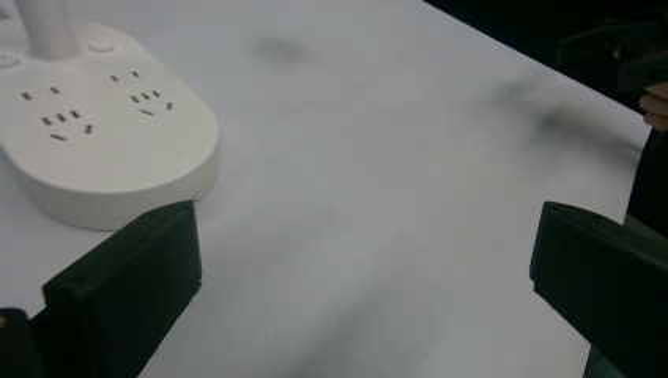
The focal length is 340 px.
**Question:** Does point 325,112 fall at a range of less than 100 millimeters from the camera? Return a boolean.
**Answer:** False

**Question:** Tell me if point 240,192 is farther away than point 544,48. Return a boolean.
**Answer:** False

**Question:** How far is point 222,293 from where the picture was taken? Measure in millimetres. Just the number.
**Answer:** 164

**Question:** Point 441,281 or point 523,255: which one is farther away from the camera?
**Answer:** point 523,255

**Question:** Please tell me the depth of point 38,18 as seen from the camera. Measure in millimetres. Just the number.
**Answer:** 185

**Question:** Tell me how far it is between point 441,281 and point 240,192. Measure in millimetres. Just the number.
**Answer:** 132

